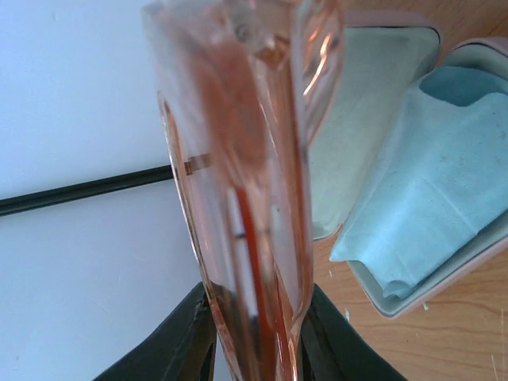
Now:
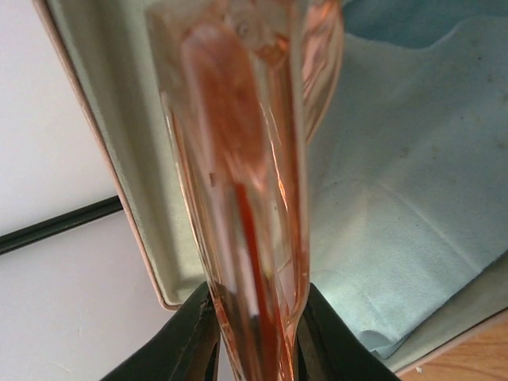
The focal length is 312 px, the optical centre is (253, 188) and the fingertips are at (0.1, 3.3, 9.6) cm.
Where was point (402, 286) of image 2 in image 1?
[426, 246]
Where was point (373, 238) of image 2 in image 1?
[410, 213]
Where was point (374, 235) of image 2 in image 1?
[411, 211]
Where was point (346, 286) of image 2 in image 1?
[382, 248]
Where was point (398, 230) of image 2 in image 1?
[428, 208]
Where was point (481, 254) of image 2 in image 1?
[479, 222]
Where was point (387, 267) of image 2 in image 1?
[417, 233]
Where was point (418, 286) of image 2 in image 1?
[436, 245]
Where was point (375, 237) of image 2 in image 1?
[411, 212]
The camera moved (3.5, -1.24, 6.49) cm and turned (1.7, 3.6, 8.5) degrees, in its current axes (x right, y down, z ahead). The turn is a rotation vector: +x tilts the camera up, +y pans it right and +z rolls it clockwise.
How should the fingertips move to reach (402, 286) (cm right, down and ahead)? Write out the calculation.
In image 1: (426, 246)
Lens distortion: small
With the camera's turn undone = (426, 246) rotated by (-1.7, -3.6, -8.5) degrees = (409, 229)
Shift in y = 229 - 286 = -57 px
Pixels from centre = 229 - 188 = 41 px
Depth = (focal length * move down - pixels from centre * move ahead) / shift = (312 * (-1.24) - 41 * 6.49) / (-57) = (-386.88 - 266.09) / (-57) = -652.97 / (-57) = 11.5 cm
Right of the camera = (x - centre x) * depth / focal length = (402 - 253) * 11.5 / 312 = 5.5 cm
Down from the camera = (y - centre y) * depth / focal length = (286 - 188) * 11.5 / 312 = 3.6 cm
From the fingertips = (right, down, depth) - fingertips = (5.5, 3.6, 11.5) - (0.1, 3.3, 9.6) = (5.4, 0.3, 1.9) cm
Between the fingers? no
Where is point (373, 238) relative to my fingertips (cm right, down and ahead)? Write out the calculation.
In image 1: (410, 213)
Lens distortion: small
With the camera's turn undone = (410, 213) rotated by (-1.7, -3.6, -8.5) degrees = (389, 200)
Shift in y = 200 - 238 = -38 px
Pixels from centre = 200 - 188 = 12 px
Depth = (focal length * move down - pixels from centre * move ahead) / shift = (312 * (-1.24) - 12 * 6.49) / (-38) = (-386.88 - 77.88) / (-38) = -464.76 / (-38) = 12.2 cm
Right of the camera = (x - centre x) * depth / focal length = (373 - 253) * 12.2 / 312 = 4.7 cm
Down from the camera = (y - centre y) * depth / focal length = (238 - 188) * 12.2 / 312 = 2.0 cm
From the fingertips = (right, down, depth) - fingertips = (4.7, 2.0, 12.2) - (0.1, 3.3, 9.6) = (4.6, -1.3, 2.6) cm
Between the fingers? no
